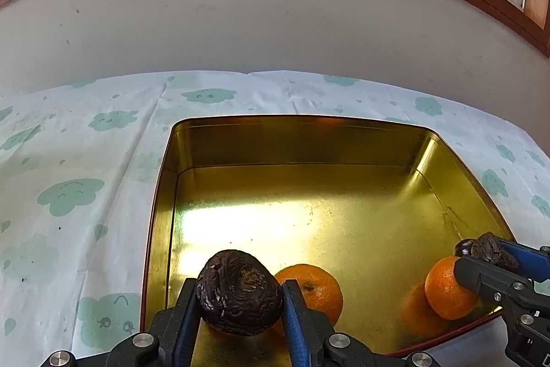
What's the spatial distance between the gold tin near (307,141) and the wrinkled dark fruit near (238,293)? ~16.4 centimeters.
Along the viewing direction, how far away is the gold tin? ~22.7 centimeters.
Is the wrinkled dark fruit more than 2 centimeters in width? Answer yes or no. Yes.
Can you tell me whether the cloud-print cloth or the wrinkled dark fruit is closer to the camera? The wrinkled dark fruit.
